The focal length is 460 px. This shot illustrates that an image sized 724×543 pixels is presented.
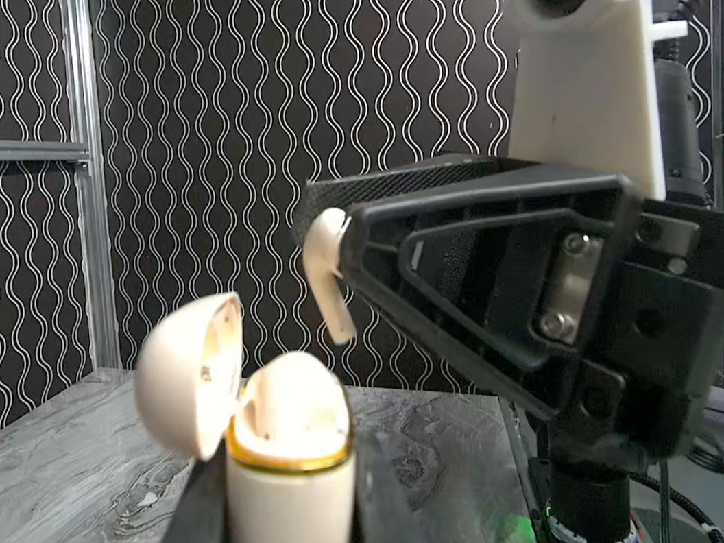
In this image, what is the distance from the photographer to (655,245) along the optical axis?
14.5 cm

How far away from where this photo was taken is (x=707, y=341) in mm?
133

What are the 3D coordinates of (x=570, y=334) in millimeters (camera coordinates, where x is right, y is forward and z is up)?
(56, 140, -15)

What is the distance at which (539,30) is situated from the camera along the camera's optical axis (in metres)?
0.14

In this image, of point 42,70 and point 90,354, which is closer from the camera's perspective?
point 42,70

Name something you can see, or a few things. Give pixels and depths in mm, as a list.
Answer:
- open charging case (287, 500): 72 mm

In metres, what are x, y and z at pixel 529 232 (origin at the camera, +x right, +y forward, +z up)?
(0.046, 0.139, 0.012)

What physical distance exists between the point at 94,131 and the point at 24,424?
1.611 ft

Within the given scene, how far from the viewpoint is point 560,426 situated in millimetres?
144

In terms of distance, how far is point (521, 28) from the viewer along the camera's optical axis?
0.15 metres

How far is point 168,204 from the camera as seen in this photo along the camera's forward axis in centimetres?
82.7

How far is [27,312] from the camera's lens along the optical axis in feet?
2.39

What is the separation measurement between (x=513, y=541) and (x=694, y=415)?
1.333 feet

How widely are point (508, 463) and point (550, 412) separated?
0.50m

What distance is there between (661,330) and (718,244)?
2.5 cm

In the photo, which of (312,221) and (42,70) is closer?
(312,221)

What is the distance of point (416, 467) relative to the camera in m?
0.59
